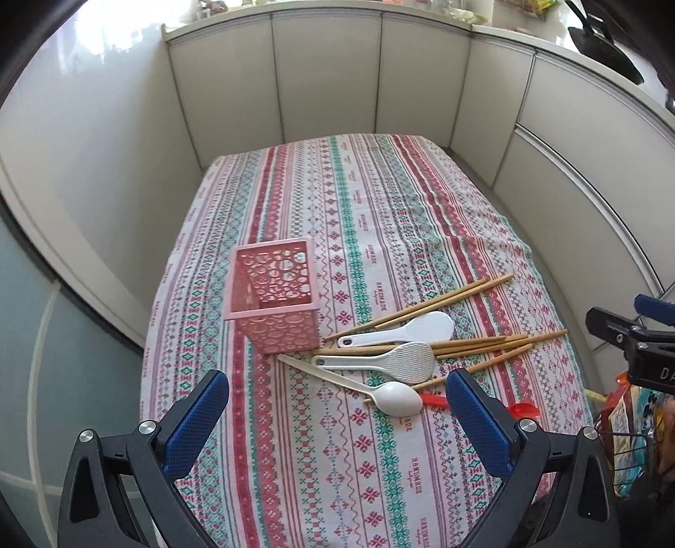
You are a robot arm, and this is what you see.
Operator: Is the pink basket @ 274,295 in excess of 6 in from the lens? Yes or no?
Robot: yes
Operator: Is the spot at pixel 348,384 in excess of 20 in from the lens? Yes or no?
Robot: no
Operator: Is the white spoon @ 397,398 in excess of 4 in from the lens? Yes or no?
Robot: yes
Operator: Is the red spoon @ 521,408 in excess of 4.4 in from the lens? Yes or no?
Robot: yes
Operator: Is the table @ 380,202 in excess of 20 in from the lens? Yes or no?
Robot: no
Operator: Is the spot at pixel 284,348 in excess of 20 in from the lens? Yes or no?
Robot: no
